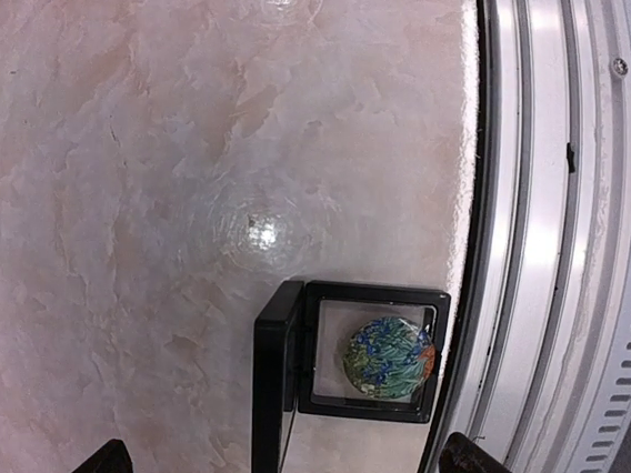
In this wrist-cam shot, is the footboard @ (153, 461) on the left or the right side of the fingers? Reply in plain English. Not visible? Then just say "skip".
skip
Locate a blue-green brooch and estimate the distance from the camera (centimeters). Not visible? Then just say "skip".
(387, 358), 17.5cm
